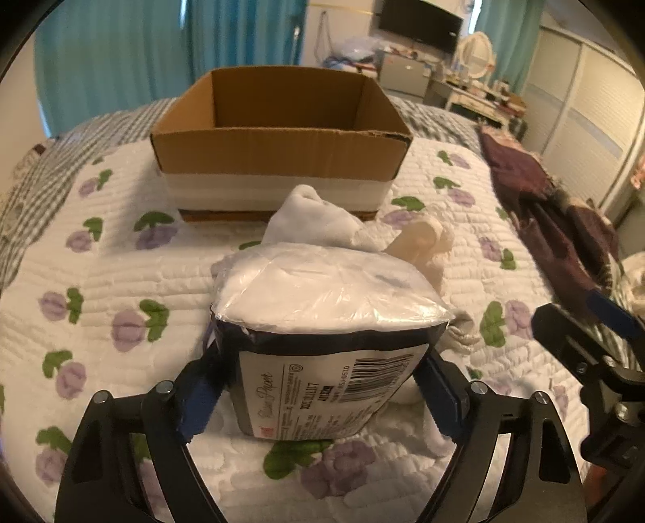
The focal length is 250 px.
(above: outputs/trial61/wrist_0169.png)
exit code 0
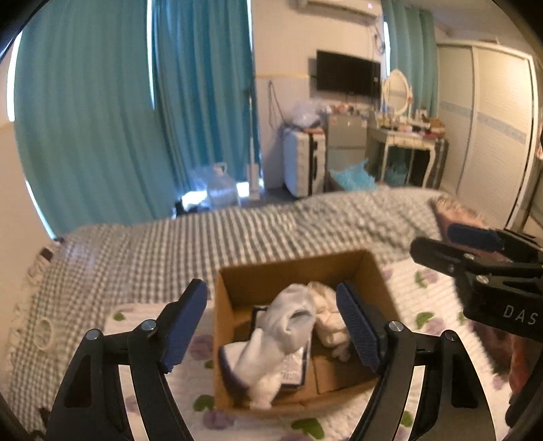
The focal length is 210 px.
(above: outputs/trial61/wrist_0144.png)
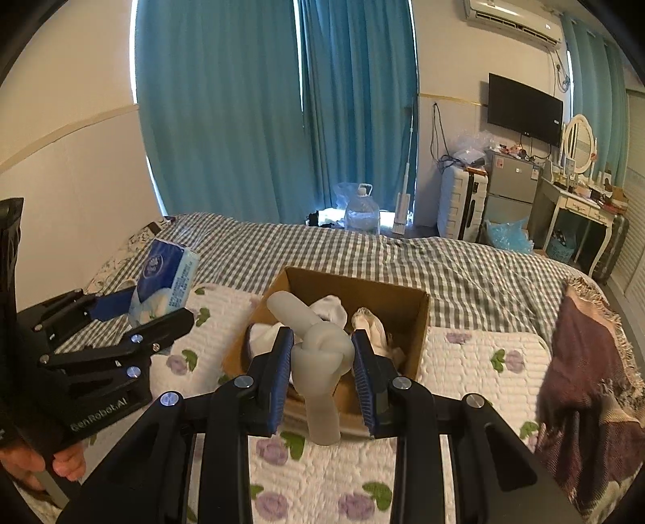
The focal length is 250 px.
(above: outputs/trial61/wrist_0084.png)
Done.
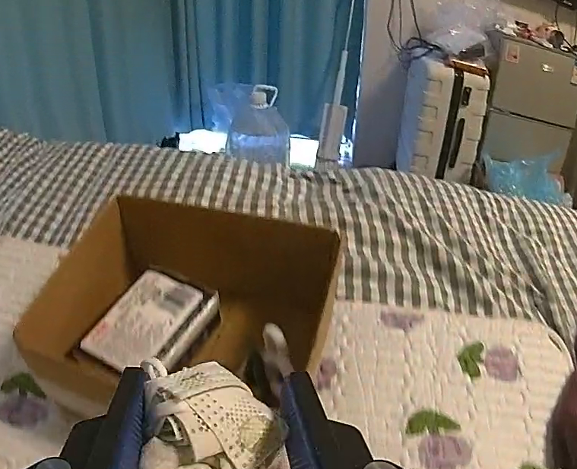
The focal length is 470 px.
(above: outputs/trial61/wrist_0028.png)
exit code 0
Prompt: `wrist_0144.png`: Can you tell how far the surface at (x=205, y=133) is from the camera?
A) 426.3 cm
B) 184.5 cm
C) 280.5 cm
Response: B

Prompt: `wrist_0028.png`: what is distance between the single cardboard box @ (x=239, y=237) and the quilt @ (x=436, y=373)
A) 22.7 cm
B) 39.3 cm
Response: A

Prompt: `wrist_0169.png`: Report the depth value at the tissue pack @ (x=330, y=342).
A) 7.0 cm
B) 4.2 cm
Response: A

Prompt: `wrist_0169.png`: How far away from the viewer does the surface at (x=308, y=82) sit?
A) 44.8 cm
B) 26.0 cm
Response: B

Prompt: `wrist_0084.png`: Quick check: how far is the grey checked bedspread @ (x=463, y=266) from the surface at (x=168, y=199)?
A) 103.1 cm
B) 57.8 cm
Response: A

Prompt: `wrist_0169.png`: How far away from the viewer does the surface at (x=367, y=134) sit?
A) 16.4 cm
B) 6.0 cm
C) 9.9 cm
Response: A

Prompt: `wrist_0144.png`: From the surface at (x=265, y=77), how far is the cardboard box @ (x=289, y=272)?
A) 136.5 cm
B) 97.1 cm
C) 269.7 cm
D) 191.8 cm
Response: D

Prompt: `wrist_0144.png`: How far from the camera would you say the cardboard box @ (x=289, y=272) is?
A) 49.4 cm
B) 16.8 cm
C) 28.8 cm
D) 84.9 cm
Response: C

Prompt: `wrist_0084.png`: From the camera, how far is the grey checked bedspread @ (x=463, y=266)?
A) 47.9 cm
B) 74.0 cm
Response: A

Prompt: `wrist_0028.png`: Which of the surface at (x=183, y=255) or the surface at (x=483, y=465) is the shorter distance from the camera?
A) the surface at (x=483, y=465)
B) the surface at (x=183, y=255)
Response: A

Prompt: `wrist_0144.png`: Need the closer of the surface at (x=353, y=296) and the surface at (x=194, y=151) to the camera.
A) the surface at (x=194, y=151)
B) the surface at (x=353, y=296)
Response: B

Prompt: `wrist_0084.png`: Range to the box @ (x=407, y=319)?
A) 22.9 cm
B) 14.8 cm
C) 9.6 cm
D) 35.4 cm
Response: D

